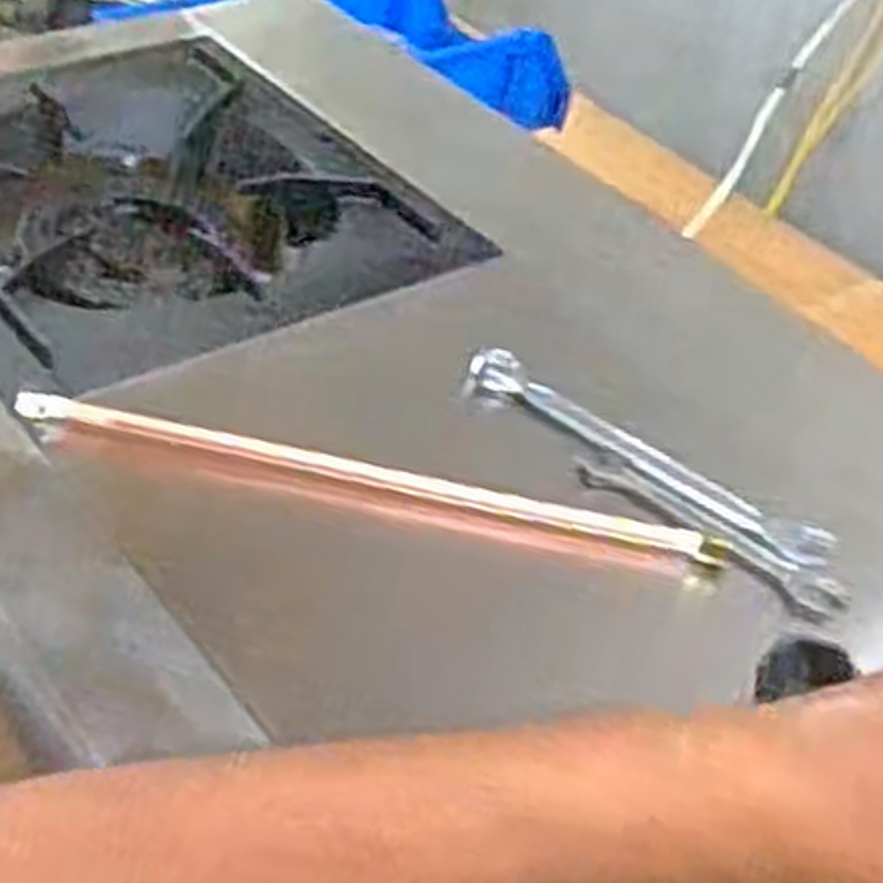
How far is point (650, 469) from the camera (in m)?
0.62
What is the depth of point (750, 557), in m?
0.59
